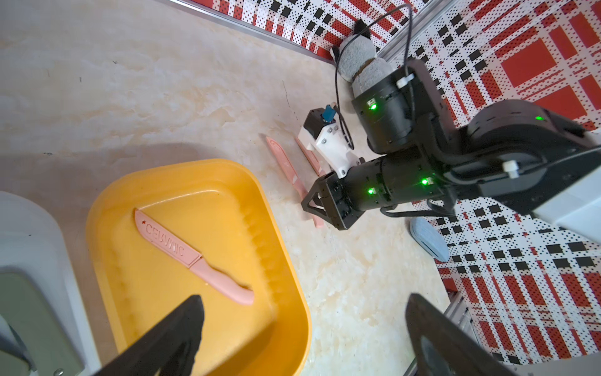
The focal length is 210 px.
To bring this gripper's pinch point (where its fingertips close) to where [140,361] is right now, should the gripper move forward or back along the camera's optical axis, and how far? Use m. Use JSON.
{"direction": "back", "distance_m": 0.033}

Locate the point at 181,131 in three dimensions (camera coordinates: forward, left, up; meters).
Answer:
(0.300, 0.173, 0.072)

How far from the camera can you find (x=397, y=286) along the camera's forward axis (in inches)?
18.35

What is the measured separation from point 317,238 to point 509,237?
520 millimetres

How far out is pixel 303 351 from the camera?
239 millimetres

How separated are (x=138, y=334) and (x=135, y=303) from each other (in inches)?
1.08

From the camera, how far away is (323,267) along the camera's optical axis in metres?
0.368

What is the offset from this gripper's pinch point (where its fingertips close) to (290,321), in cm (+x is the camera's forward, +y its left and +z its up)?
(18.0, 1.6, -11.6)

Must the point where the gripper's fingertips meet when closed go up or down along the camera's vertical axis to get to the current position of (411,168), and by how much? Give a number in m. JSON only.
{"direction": "up", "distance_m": 0.066}

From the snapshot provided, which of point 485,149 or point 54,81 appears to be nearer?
point 485,149

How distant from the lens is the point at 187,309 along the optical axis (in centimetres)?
8.6

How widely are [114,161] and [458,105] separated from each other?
29.82 inches

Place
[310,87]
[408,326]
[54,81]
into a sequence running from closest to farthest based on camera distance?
[408,326], [54,81], [310,87]

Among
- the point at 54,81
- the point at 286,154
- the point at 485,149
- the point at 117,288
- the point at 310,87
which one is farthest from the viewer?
the point at 310,87

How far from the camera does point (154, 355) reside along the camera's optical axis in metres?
0.067

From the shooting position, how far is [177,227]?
0.849ft

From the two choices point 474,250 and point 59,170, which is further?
point 474,250

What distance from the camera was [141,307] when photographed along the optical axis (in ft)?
0.712

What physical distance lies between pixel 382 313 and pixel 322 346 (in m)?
0.159

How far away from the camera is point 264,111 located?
40.4cm

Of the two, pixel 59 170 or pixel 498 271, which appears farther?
pixel 498 271

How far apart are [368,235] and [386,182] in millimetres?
262

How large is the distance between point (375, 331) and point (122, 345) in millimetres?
380

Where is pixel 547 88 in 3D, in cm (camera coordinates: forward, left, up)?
(46.1, -53.8, 20.1)

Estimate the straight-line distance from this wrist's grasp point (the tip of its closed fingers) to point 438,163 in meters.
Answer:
0.172

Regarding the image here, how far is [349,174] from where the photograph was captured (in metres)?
0.274

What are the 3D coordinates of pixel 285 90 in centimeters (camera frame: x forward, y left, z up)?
(45.8, 3.9, 19.3)
